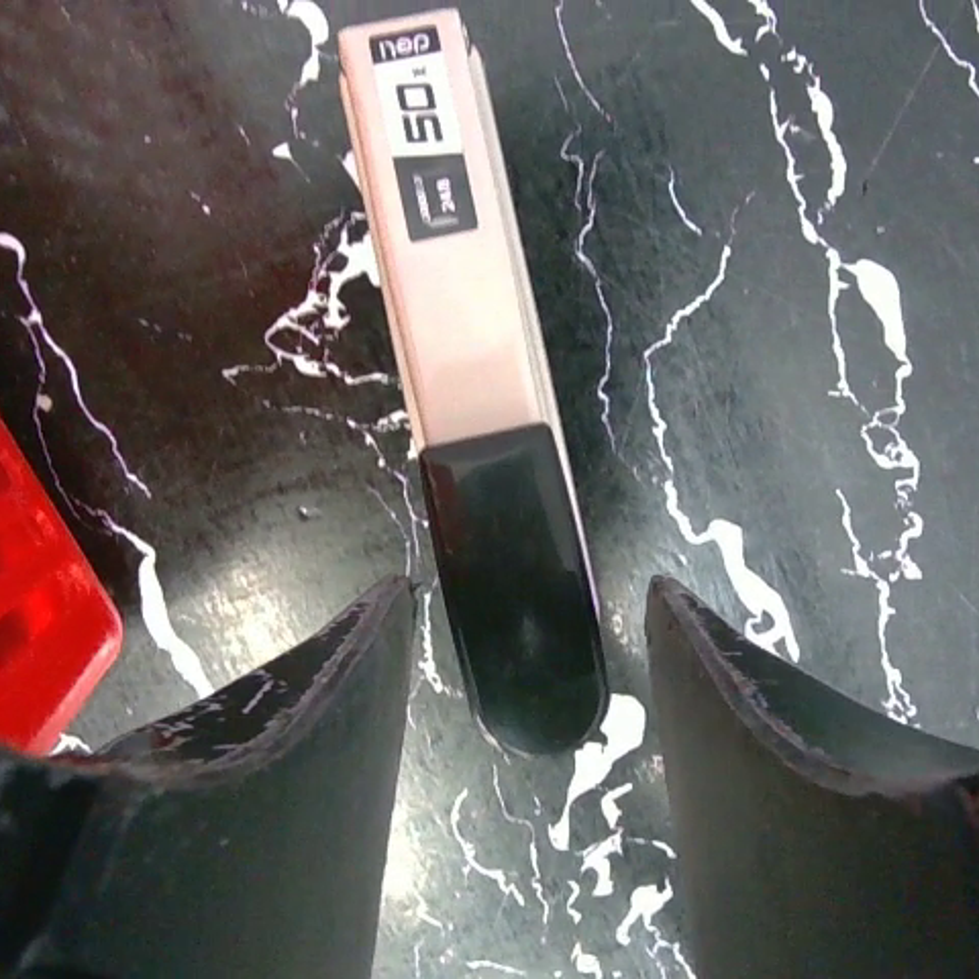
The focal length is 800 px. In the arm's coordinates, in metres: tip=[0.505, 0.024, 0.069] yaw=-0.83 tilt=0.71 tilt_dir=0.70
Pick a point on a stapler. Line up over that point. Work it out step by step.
Stapler: pixel (415, 90)
Going straight down, the gripper lands at: (532, 599)
Offset right in the picture ≈ -0.021 m
Offset up in the picture ≈ 0.095 m
Picture right, in the arm's axes = (cos(yaw), sin(yaw)) = (cos(-0.83), sin(-0.83)) = (0.675, -0.738)
Picture up, in the arm's axes = (-sin(yaw), cos(yaw)) = (0.738, 0.675)
Move = offset right * picture right + offset up * picture up = -0.021 * (0.675, -0.738) + 0.095 * (0.738, 0.675) = (0.056, 0.080) m
New position = tip + move = (0.505, 0.024) + (0.056, 0.080) = (0.561, 0.104) m
Length of the move = sqrt(0.056^2 + 0.080^2) = 0.098 m
Lined up before the move (within 0.02 m)? 0.098 >= 0.02, so no
